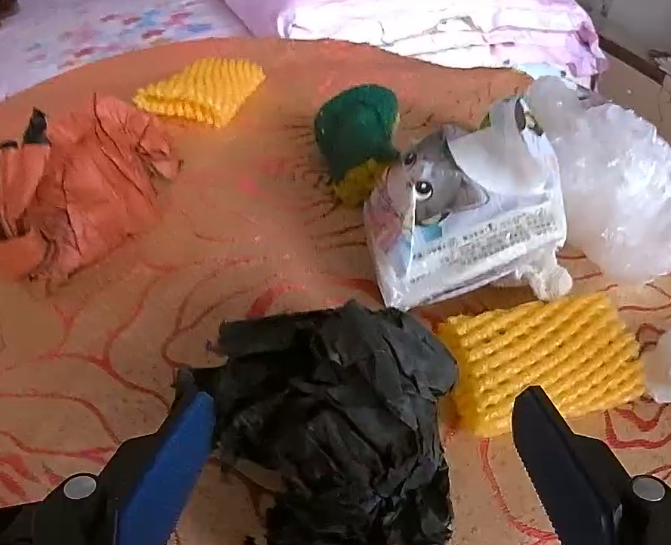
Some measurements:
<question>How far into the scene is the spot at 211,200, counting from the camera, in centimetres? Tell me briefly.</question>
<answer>Relative to the camera, the spot at 211,200 sits at a depth of 22.3 cm.</answer>
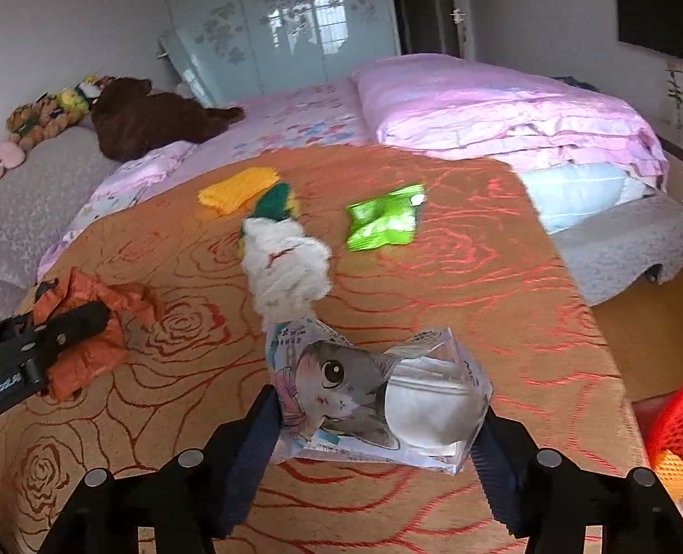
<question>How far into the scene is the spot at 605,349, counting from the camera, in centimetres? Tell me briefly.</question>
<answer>Relative to the camera, the spot at 605,349 sits at a depth of 14.8 cm.</answer>
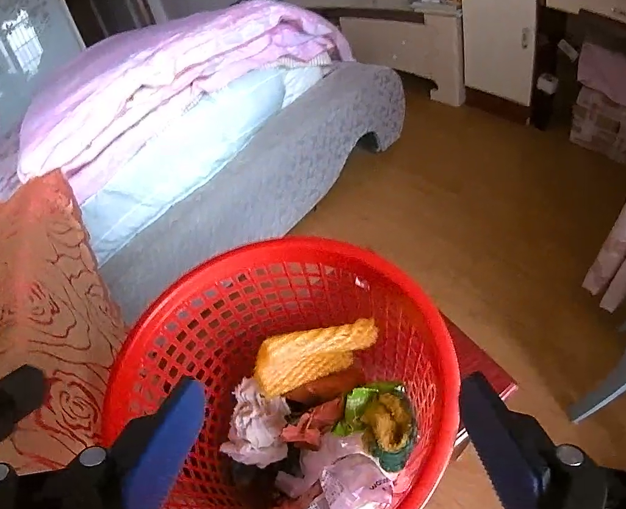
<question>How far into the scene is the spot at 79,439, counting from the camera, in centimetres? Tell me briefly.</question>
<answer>Relative to the camera, the spot at 79,439 sits at a depth of 17.2 cm.</answer>
